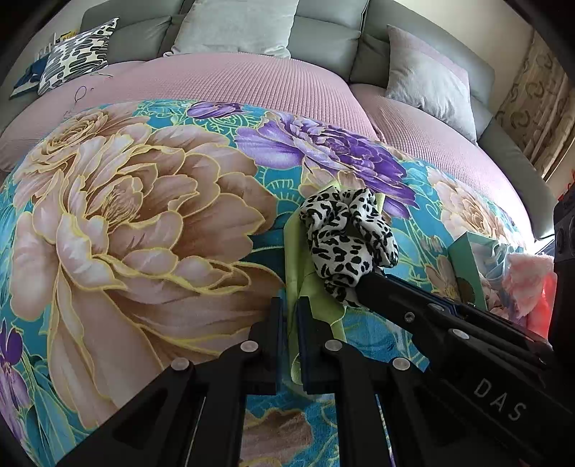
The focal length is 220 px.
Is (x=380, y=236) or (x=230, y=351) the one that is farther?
(x=380, y=236)

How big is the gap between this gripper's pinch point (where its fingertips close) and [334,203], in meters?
0.07

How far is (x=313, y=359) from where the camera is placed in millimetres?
72

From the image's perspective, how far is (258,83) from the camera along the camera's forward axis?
31.0 cm

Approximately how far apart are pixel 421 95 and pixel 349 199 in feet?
2.20

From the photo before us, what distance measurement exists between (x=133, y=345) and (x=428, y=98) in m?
0.83

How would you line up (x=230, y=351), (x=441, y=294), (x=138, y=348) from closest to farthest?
(x=230, y=351) → (x=138, y=348) → (x=441, y=294)

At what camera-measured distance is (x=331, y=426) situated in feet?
0.30

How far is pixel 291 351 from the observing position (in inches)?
4.36

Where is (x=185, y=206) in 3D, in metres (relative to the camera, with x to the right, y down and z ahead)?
(-0.073, -0.030, 0.146)

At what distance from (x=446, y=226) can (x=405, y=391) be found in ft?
0.74

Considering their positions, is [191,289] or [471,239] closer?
[191,289]

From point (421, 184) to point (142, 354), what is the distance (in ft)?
1.05

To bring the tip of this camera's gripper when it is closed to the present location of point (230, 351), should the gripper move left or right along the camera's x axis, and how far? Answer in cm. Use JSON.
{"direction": "left", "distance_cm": 2.0}

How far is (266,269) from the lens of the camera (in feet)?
0.44

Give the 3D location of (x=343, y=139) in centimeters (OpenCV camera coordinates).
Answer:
(7.0, -13.4, 24.5)

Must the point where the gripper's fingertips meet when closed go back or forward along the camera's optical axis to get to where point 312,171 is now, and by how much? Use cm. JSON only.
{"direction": "forward", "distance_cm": 6.5}

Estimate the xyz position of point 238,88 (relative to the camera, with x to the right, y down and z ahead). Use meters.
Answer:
(-0.080, -0.260, 0.288)

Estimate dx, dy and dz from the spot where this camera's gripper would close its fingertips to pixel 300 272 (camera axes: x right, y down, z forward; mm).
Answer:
(9, -20, 3)

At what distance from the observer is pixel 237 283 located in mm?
126

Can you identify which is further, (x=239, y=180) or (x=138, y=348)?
(x=239, y=180)

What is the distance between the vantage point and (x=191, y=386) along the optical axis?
57mm

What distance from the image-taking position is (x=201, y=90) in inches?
10.66

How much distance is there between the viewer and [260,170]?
0.597ft

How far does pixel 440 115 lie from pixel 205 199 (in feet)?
2.53

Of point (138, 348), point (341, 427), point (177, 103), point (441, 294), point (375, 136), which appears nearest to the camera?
point (341, 427)

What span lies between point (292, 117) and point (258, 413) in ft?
1.00
